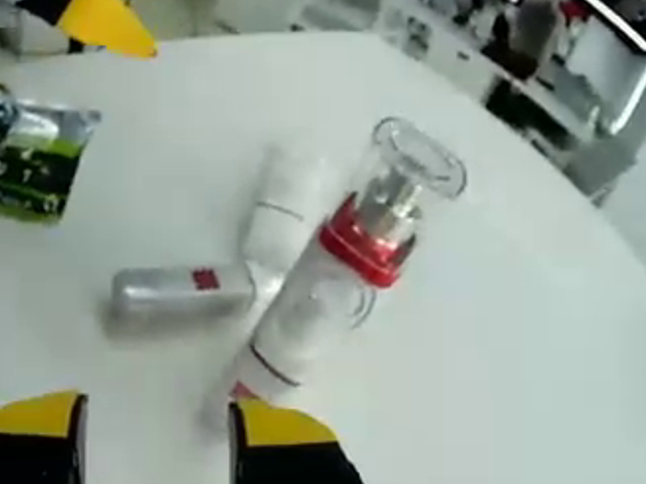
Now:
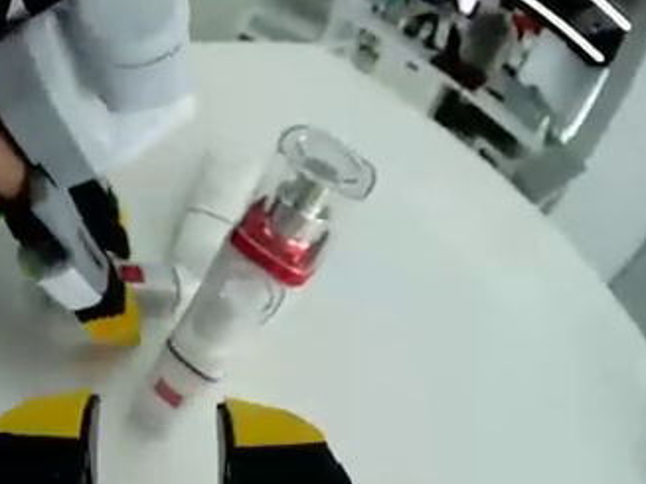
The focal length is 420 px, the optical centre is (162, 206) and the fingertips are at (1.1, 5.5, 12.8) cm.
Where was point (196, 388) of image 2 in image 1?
[276, 392]
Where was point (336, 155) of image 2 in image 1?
[426, 150]
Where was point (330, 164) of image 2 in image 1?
[420, 160]
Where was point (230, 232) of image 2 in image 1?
[318, 229]
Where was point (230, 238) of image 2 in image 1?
[318, 236]
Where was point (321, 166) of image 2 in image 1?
[412, 162]
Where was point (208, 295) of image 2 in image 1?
[297, 296]
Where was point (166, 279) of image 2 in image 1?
[240, 276]
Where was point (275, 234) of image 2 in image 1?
[364, 232]
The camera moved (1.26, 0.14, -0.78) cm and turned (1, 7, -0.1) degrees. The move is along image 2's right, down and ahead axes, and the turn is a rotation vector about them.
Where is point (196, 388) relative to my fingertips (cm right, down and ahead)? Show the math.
In image 1: (276, 392)
Lens distortion: too large to triangulate
Depth ≈ 16.9 cm
Right of the camera ≈ 1.5 cm
Down from the camera ≈ 7.9 cm
Offset = (right, down, depth) - fingertips = (1.5, 7.9, 16.9) - (1.1, 5.5, 12.8) = (0.4, 2.4, 4.1) cm
Is that point where the fingertips would close? no
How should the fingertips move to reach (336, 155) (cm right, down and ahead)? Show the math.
In image 1: (426, 150)
Lens distortion: too large to triangulate
Depth ≈ 14.7 cm
Right of the camera ≈ 6.5 cm
Down from the camera ≈ -1.9 cm
Offset = (right, down, depth) - fingertips = (6.5, -1.9, 14.7) - (1.1, 5.5, 12.8) = (5.4, -7.4, 1.9) cm
Is that point where the fingertips would close? no
